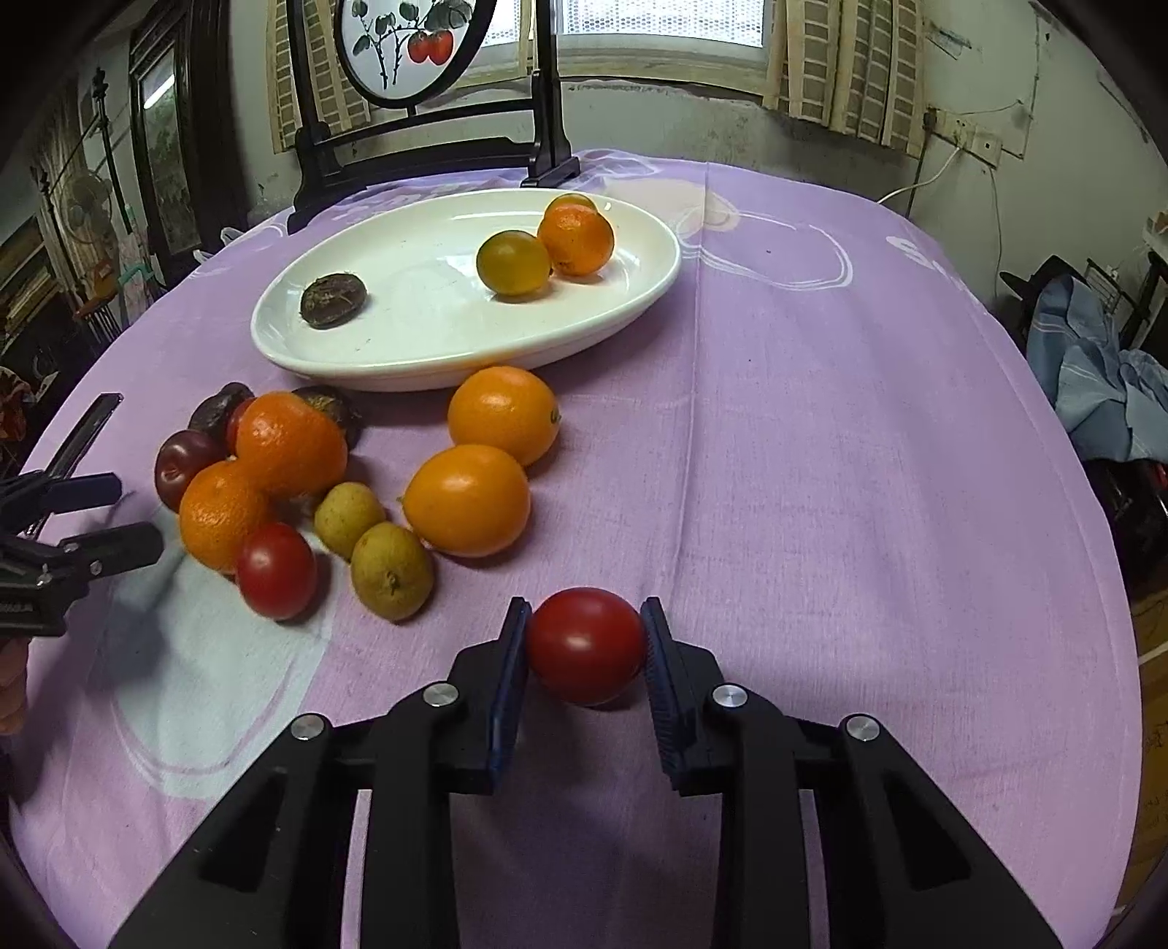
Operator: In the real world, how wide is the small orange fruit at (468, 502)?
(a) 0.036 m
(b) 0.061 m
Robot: a
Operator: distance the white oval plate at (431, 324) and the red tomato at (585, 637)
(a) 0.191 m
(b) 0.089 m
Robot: a
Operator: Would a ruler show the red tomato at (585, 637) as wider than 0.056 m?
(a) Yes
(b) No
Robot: b
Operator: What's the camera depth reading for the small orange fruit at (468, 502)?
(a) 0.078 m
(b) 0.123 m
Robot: b
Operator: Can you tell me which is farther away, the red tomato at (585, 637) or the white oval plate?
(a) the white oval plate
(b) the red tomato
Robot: a
